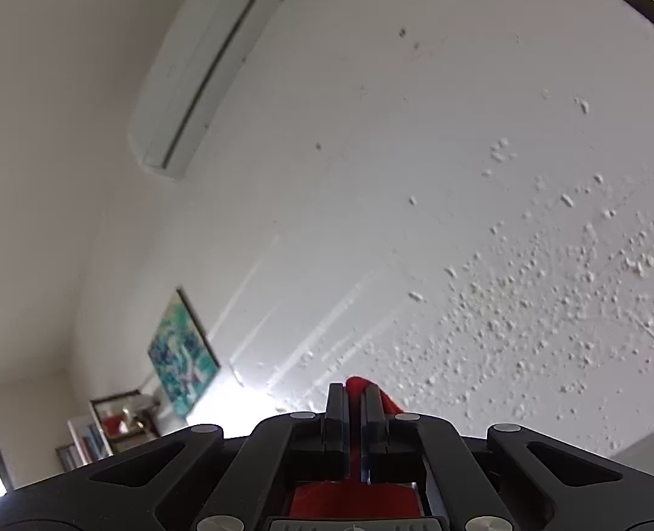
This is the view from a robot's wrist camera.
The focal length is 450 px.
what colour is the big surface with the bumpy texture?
It's white, looking a bit grey in the shade.

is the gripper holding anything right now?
There's something red at the jaws, seemingly held between them.

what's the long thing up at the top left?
It looks like a wall-mounted air conditioner unit.

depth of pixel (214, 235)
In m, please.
1.570 m

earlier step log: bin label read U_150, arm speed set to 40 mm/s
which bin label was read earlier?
U_150

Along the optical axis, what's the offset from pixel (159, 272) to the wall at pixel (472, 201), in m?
-0.920 m

